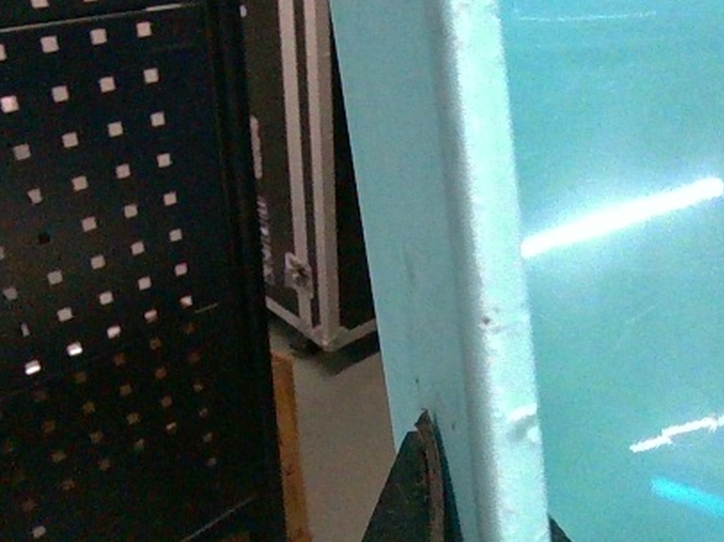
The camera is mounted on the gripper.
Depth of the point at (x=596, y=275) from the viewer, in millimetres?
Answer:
163
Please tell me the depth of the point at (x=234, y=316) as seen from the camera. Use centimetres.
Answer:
70.9
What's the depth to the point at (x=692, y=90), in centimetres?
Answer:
17.2
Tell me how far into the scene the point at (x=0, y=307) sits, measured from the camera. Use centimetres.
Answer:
58.8
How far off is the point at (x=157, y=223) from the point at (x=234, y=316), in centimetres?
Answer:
12.2
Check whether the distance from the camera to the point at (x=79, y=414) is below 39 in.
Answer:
Yes.
